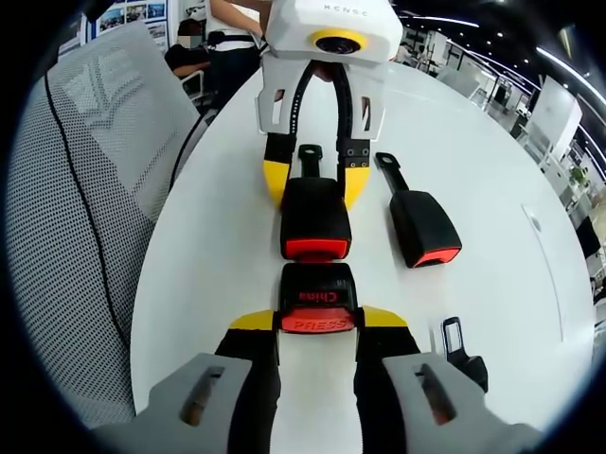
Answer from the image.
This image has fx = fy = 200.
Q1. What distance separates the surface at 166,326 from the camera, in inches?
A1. About 4.4 in.

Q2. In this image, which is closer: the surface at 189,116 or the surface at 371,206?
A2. The surface at 371,206.

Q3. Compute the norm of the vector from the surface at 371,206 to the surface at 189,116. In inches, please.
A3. About 11.6 in.

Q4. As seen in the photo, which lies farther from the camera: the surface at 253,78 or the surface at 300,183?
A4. The surface at 253,78.

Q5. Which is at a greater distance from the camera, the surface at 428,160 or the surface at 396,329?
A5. The surface at 428,160.

